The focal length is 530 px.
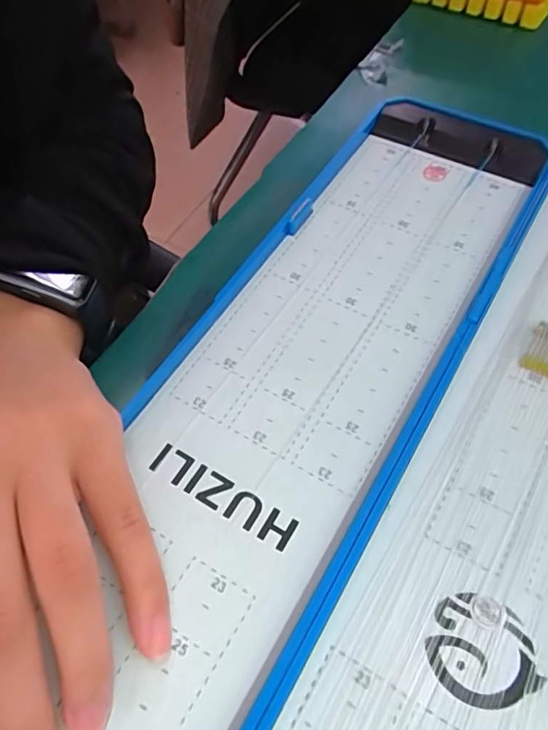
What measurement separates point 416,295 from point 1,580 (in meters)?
0.17

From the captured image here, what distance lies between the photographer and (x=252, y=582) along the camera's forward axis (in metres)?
0.15

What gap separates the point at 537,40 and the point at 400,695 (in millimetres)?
380

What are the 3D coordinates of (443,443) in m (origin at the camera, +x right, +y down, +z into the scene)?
(0.057, 0.028, 0.179)

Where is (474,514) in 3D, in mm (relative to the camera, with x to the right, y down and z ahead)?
(63, 48, 167)

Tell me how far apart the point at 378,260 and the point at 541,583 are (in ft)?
0.44

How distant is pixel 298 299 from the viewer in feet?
0.70

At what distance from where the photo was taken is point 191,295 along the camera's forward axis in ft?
0.74

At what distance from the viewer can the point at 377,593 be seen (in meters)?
0.15

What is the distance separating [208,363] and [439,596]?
109mm

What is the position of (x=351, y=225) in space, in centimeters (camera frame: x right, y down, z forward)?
(3.3, -6.0, 23.8)

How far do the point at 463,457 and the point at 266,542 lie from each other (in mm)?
71

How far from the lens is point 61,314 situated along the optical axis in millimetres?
213

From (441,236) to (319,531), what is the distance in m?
0.14

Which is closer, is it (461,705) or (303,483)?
(461,705)

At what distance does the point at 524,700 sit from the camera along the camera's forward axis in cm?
13.9

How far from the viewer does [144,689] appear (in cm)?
13.8

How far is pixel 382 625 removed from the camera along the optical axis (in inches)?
5.85

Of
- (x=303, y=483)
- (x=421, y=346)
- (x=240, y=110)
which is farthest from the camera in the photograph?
(x=240, y=110)

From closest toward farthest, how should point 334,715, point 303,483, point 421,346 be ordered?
point 334,715 < point 303,483 < point 421,346

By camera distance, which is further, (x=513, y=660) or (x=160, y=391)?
(x=160, y=391)

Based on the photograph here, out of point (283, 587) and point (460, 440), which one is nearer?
point (283, 587)

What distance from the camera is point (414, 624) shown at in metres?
0.15
